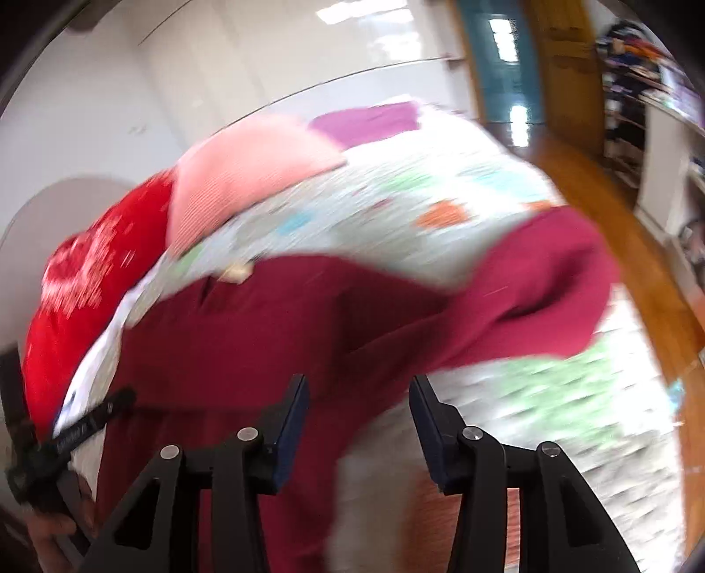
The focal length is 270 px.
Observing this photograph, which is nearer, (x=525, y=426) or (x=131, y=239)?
(x=525, y=426)

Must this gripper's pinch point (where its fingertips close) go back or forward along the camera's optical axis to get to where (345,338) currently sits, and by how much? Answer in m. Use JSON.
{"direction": "forward", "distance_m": 0.075}

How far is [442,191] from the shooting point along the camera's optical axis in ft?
0.978

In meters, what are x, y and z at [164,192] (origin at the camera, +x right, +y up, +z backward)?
(-0.521, 0.328, -0.558)

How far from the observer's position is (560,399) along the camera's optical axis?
0.405 ft

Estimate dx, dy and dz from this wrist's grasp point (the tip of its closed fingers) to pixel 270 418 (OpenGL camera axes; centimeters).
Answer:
(-3.0, 0.0, 4.3)

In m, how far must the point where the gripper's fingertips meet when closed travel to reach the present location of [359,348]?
0.066

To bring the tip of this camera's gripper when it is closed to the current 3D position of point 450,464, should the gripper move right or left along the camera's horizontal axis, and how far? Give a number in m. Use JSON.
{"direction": "right", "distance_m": 0.027}

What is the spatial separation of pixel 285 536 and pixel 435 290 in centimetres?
20.6

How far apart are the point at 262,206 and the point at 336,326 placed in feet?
1.186

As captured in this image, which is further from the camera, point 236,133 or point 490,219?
point 236,133

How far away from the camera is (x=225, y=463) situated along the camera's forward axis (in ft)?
0.201

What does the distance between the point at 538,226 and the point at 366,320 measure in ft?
0.557

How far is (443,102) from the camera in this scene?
4.592 ft

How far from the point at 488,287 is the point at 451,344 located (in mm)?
43

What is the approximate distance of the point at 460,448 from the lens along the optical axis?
0.071m

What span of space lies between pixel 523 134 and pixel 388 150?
2.349 meters

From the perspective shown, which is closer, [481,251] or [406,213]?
[481,251]

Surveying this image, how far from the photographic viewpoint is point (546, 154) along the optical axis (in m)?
1.422

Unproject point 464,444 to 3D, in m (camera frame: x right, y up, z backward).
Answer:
(0.033, -0.040, -0.070)

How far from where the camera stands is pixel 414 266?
23.5 cm

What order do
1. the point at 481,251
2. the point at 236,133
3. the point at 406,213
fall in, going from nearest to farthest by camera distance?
the point at 481,251, the point at 406,213, the point at 236,133

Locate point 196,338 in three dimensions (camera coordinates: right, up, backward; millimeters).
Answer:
(-176, -29, -266)

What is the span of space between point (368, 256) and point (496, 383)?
17.1cm

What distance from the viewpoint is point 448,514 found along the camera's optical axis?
10.9cm

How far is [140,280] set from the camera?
54.0 cm

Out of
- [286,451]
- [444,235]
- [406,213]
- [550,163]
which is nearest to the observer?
[286,451]
